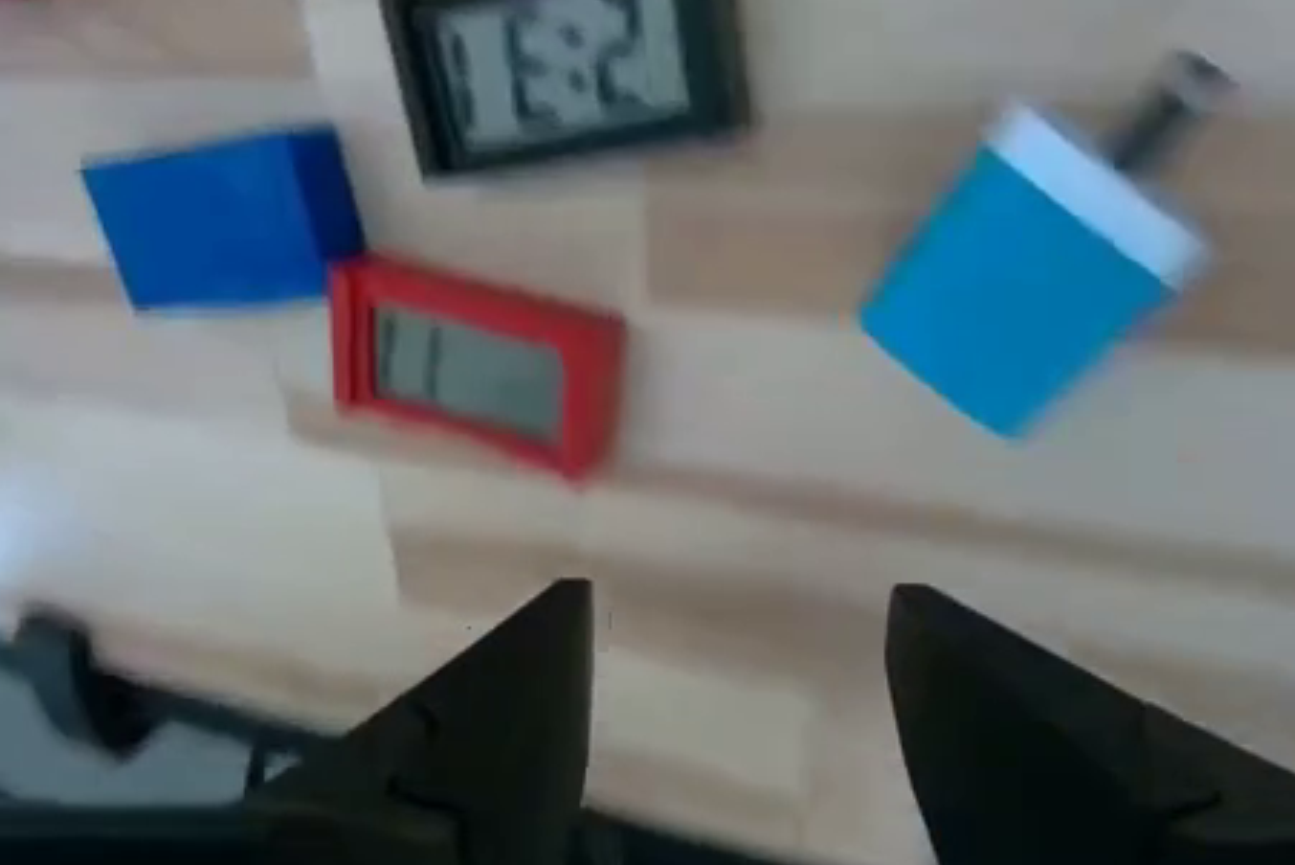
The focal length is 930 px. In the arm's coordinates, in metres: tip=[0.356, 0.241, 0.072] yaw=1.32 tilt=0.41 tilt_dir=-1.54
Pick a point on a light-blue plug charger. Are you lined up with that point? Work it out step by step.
Light-blue plug charger: pixel (1020, 248)
Where the gripper would land: (876, 384)
Gap right in the picture ~ 0.021 m
Gap up in the picture ~ 0.033 m
Picture right, in the arm's axes = (cos(yaw), sin(yaw)) = (cos(1.32), sin(1.32)) = (0.248, 0.969)
Picture up, in the arm's axes = (-sin(yaw), cos(yaw)) = (-0.969, 0.248)
Move = gap right * picture right + gap up * picture up = 0.021 * (0.248, 0.969) + 0.033 * (-0.969, 0.248) = (-0.027, 0.029) m
New position = tip + move = (0.356, 0.241) + (-0.027, 0.029) = (0.329, 0.270) m
Distance to move = sqrt((-0.027)**2 + 0.029**2) = 0.040 m
Lined up (within 0.02 m)? 0.040 >= 0.02, so no
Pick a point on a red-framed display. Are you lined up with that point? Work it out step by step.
Red-framed display: pixel (475, 372)
Where the gripper would land: (876, 384)
Gap right in the picture ~ -0.079 m
Gap up in the picture ~ -0.006 m
Picture right, in the arm's axes = (cos(yaw), sin(yaw)) = (cos(1.32), sin(1.32)) = (0.248, 0.969)
Picture up, in the arm's axes = (-sin(yaw), cos(yaw)) = (-0.969, 0.248)
Move = gap right * picture right + gap up * picture up = -0.079 * (0.248, 0.969) + (-0.006) * (-0.969, 0.248) = (-0.014, -0.078) m
New position = tip + move = (0.356, 0.241) + (-0.014, -0.078) = (0.342, 0.163) m
Distance to move = sqrt((-0.014)**2 + (-0.078)**2) = 0.079 m
Lined up (within 0.02 m)? 0.079 >= 0.02, so no
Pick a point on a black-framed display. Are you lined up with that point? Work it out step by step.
Black-framed display: pixel (561, 61)
Where the gripper would land: (876, 384)
Gap right in the picture ~ -0.055 m
Gap up in the picture ~ 0.055 m
Picture right, in the arm's axes = (cos(yaw), sin(yaw)) = (cos(1.32), sin(1.32)) = (0.248, 0.969)
Picture up, in the arm's axes = (-sin(yaw), cos(yaw)) = (-0.969, 0.248)
Move = gap right * picture right + gap up * picture up = -0.055 * (0.248, 0.969) + 0.055 * (-0.969, 0.248) = (-0.067, -0.040) m
New position = tip + move = (0.356, 0.241) + (-0.067, -0.040) = (0.289, 0.201) m
Distance to move = sqrt((-0.067)**2 + (-0.040)**2) = 0.078 m
Lined up (within 0.02 m)? 0.078 >= 0.02, so no
